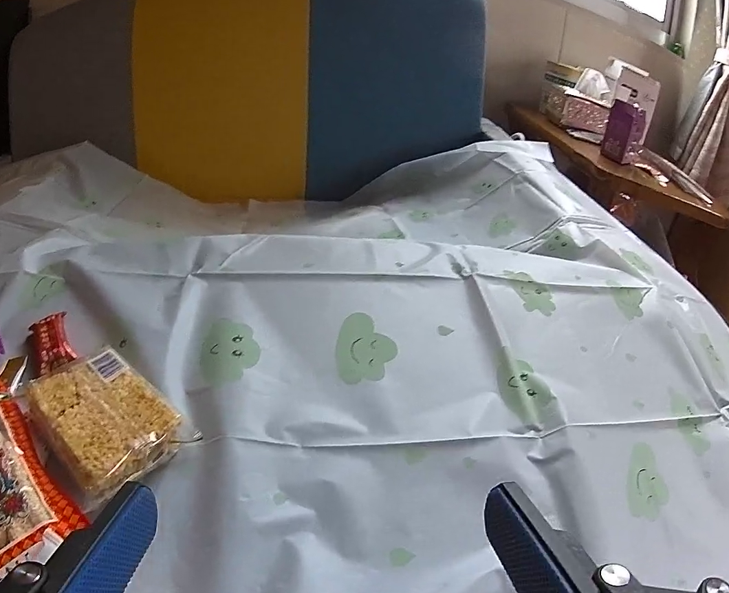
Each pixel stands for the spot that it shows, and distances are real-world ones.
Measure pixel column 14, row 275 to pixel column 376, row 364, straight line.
roughly 34.9 cm
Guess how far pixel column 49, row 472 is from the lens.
The camera is 17.8 cm from pixel column 49, row 472.
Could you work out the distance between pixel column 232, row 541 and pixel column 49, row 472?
That's roughly 11.9 cm.
